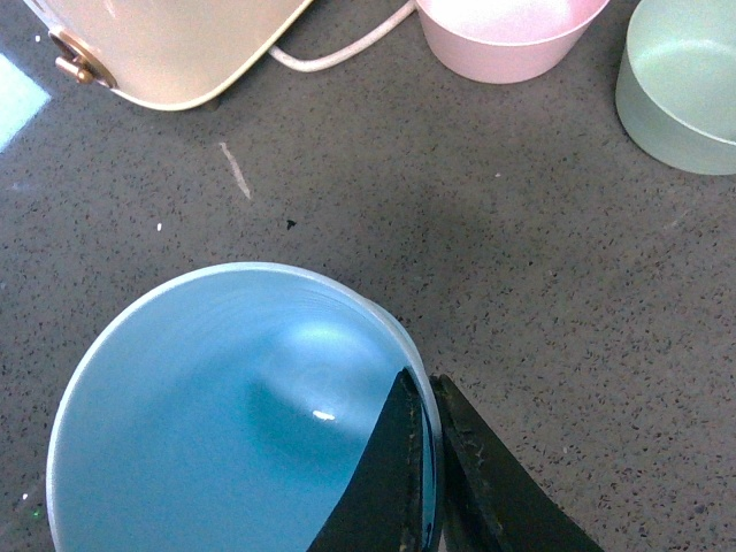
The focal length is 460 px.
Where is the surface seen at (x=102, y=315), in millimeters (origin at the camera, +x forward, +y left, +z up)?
(269, 157, -20)

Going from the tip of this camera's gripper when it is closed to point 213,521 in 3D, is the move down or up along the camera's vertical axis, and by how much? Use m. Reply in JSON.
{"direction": "down", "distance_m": 0.044}

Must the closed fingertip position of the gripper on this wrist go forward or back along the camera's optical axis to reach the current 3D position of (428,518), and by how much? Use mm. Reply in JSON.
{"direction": "back", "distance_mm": 20}

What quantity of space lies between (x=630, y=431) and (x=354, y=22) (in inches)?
11.88

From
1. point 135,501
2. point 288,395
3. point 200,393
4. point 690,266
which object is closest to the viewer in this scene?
point 135,501

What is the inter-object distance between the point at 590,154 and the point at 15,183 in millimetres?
371

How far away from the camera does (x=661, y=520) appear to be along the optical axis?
0.210 metres

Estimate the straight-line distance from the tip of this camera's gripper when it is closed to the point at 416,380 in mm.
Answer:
11

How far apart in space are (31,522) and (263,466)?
0.185 meters

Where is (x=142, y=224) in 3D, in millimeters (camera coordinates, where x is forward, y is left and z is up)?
(285, 142, 35)

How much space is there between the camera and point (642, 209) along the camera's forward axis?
0.254m

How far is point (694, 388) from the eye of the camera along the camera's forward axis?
0.738 ft

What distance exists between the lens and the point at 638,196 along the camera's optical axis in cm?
25.6

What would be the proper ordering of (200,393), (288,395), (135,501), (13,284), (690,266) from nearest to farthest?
(135,501), (200,393), (288,395), (690,266), (13,284)

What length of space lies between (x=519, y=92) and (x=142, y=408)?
27.2cm

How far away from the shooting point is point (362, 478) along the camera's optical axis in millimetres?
68

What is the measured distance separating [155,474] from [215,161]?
0.219 m

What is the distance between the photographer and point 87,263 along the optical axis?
0.922 ft

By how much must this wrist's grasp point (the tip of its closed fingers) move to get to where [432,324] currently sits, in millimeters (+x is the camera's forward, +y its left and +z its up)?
(148, -27, -1)

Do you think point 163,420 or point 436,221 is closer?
point 163,420

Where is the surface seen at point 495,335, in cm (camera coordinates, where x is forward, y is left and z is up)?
(24.3, -6.7, -2.9)

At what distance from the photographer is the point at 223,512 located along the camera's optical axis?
12.9cm

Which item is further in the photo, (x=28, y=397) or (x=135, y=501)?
(x=28, y=397)

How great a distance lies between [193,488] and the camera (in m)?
0.126

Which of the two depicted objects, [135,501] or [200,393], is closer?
[135,501]

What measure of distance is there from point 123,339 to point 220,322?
0.027 m

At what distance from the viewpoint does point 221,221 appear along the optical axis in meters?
0.279
